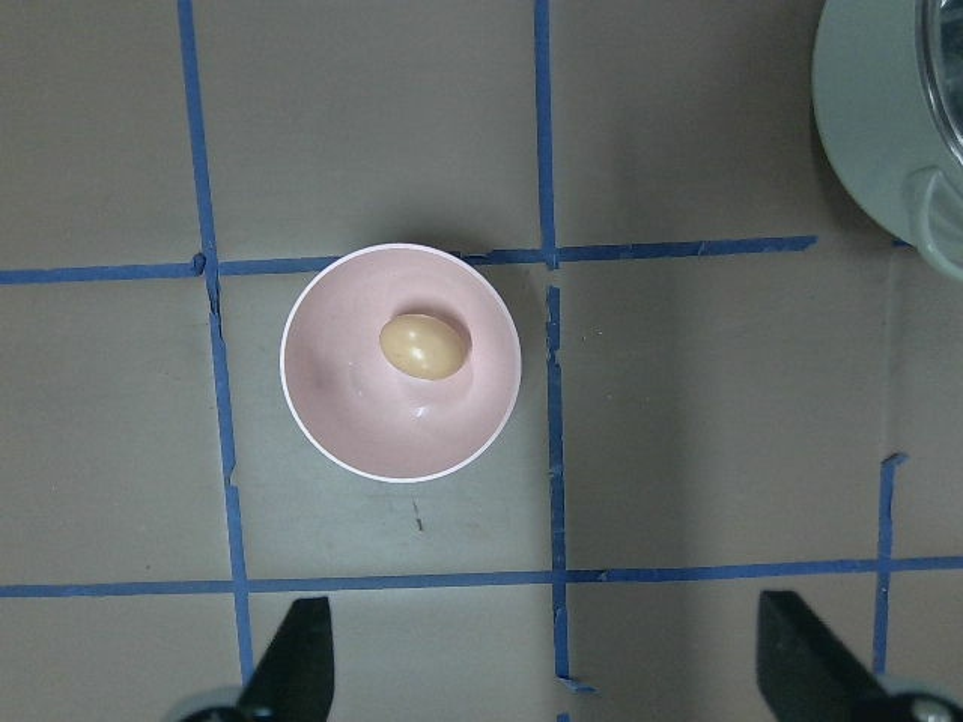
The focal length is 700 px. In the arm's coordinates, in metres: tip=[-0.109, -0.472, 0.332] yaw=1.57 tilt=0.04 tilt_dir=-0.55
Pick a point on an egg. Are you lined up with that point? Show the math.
Egg: pixel (423, 346)
Where the gripper would land: (514, 395)
Offset right in the picture ~ -0.059 m
Offset up in the picture ~ 0.028 m
Picture right, in the arm's axes = (cos(yaw), sin(yaw)) = (cos(1.57), sin(1.57)) = (0.001, 1.000)
Picture up, in the arm's axes = (-sin(yaw), cos(yaw)) = (-1.000, 0.001)
Move = offset right * picture right + offset up * picture up = -0.059 * (0.001, 1.000) + 0.028 * (-1.000, 0.001) = (-0.028, -0.059) m
New position = tip + move = (-0.109, -0.472) + (-0.028, -0.059) = (-0.137, -0.531) m
Length of the move = sqrt((-0.028)**2 + (-0.059)**2) = 0.065 m
Lined up (within 0.02 m)? 0.065 >= 0.02, so no
